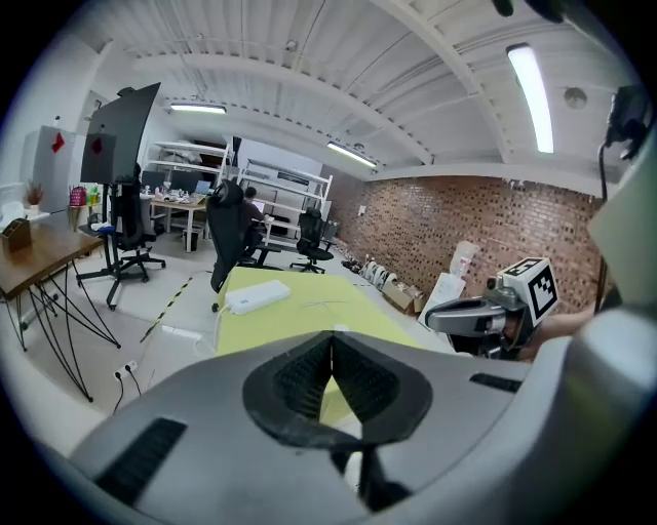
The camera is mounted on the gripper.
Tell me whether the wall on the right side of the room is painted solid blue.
No, the wall on the right is brick.
How far is the surface at <437, 300> to the surface at <448, 320>?
7.5 ft
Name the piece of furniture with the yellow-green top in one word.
Table
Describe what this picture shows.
A fisheye view past a gripper's dark fingers shows a workspace with a yellow-green table, black office chairs, white shelves, a brick wall and a second gripper-like device held at the right.
Estimate depth: the strip at <257, 296>.
1.5 ft
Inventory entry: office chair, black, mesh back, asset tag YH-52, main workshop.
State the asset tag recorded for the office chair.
The office chair's asset tag is YH-52.
I want to know how far the surface at <437, 300> is from the camera.
6.2 ft
